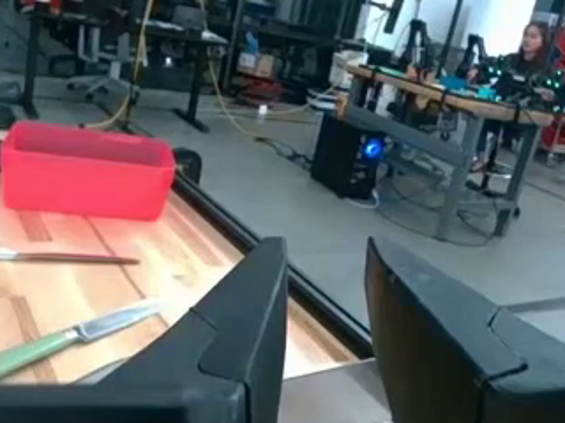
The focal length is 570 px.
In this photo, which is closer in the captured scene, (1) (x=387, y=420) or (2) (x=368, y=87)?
(1) (x=387, y=420)

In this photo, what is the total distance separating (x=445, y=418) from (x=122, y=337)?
0.394 meters

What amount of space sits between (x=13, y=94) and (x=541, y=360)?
477.1cm

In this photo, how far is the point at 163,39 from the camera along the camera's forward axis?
4357 mm

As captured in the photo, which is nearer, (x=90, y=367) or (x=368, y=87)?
(x=90, y=367)

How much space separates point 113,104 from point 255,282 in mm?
4723

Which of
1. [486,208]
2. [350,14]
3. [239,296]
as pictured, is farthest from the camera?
[350,14]

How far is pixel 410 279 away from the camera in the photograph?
0.088 meters

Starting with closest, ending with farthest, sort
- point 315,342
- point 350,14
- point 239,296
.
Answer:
point 239,296 < point 315,342 < point 350,14

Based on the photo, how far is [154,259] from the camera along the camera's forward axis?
0.566 meters

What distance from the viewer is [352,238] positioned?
3132 mm

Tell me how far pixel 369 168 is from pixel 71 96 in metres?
2.513

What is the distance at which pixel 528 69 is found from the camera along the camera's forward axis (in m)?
3.496

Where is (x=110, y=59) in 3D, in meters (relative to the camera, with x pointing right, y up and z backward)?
(-1.247, 1.107, -4.104)

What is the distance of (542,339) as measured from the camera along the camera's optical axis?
0.070 m

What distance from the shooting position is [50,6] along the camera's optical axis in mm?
3669

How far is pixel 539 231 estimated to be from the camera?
13.066 feet

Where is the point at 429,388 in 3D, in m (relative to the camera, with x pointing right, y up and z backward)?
(0.020, -0.024, -0.079)

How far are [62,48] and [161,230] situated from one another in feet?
14.039

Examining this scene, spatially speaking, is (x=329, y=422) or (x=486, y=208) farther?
(x=486, y=208)

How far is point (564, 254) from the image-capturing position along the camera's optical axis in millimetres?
3623

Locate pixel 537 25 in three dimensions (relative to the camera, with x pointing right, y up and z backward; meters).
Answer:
(1.908, 1.393, -4.212)

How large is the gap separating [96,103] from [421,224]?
2.716m
